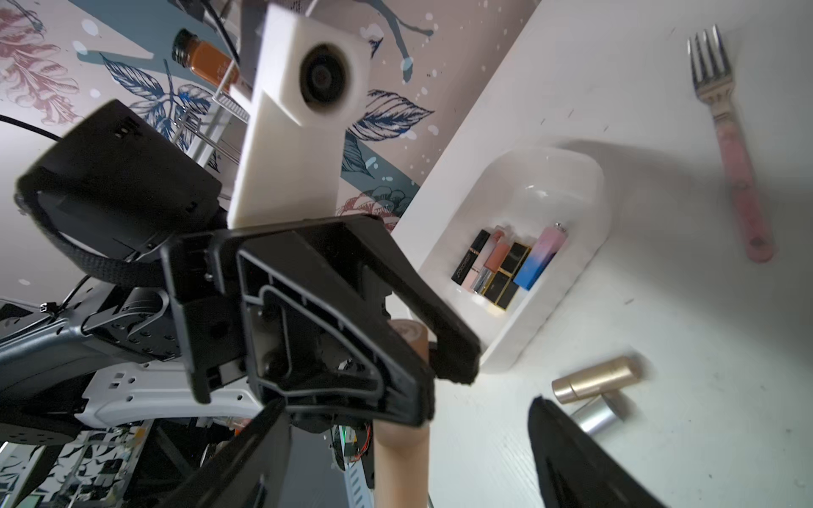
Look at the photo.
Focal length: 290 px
Question: Is the separation between the storage box near x=555, y=176 and the tool tip below 10 centimetres? Answer yes or no.
Answer: no

